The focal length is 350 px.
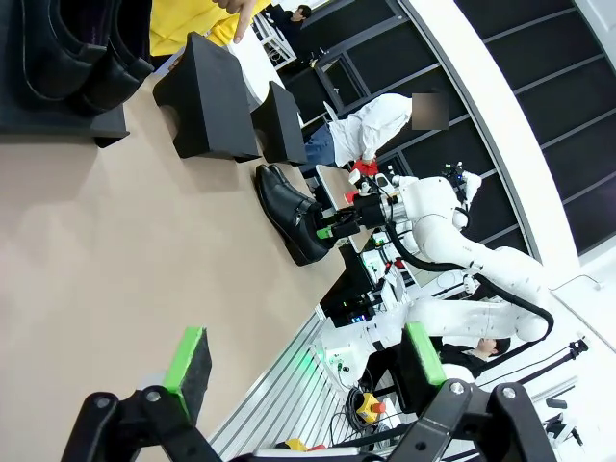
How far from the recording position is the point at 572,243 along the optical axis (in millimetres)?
3544

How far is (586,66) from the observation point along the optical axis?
3030 mm

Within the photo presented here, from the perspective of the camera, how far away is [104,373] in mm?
283

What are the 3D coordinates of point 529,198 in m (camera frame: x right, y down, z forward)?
(2.726, -0.460, 3.668)

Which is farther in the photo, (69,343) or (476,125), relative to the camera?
(476,125)

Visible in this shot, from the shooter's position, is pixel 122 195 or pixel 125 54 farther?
pixel 122 195

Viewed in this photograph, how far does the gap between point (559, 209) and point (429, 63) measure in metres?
2.55

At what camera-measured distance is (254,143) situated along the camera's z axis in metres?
0.75

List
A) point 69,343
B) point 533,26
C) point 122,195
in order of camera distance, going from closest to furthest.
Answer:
point 69,343 < point 122,195 < point 533,26

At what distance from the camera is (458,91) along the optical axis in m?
3.95

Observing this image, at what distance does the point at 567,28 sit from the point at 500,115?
5.586 ft

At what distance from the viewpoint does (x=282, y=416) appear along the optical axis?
730 mm

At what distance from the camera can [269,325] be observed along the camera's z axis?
60.8 cm

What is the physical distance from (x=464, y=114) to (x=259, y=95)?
12.270 feet

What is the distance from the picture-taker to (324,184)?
2003mm

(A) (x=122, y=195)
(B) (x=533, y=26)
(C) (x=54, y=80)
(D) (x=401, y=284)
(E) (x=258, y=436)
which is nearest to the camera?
(C) (x=54, y=80)

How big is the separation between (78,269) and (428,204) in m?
0.71

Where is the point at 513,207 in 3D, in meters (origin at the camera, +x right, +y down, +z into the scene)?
(2.585, -0.362, 3.852)

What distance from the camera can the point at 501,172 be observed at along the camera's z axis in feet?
12.56

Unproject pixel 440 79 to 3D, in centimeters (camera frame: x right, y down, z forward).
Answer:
(176.1, -208.1, 408.5)

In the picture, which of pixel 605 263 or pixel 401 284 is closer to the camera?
pixel 401 284

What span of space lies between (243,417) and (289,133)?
0.78 metres

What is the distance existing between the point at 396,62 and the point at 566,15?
2.60m
